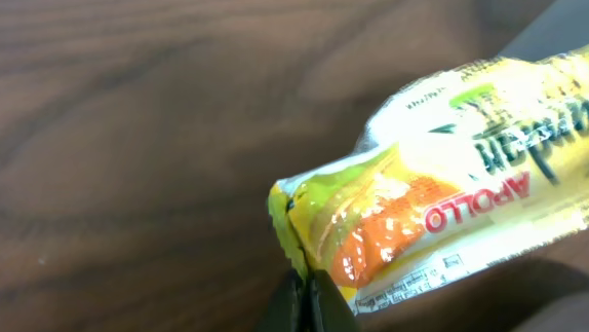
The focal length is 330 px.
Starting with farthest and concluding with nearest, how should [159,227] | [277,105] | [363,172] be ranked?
[277,105] > [159,227] > [363,172]

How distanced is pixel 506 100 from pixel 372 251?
57mm

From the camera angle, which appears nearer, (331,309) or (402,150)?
(331,309)

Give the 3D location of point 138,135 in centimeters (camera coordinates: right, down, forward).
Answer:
(-5.7, -1.1, 12.2)

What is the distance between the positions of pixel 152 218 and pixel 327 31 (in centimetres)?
11.4

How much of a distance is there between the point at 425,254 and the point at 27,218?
4.65 inches

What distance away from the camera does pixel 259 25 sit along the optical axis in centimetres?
15.4

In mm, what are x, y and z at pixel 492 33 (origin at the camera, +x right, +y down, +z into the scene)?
(108, -72, 178)

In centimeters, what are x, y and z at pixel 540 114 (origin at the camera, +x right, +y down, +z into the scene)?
(6.6, -1.4, 8.7)

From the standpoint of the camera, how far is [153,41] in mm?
141

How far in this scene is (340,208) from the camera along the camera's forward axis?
83 millimetres

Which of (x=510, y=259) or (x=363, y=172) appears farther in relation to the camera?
(x=510, y=259)

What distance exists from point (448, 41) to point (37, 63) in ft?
0.602

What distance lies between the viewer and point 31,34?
134 mm

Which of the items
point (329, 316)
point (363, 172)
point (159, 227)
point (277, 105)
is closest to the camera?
point (329, 316)

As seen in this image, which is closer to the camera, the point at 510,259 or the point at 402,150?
the point at 402,150

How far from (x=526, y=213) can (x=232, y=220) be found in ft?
0.283

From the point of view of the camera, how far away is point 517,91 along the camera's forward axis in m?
0.091

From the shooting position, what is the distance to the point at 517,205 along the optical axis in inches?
3.27

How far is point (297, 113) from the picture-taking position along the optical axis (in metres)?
0.136

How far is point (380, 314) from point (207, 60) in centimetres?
11.8

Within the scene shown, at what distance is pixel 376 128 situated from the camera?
0.329ft

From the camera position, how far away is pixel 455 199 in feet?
0.274
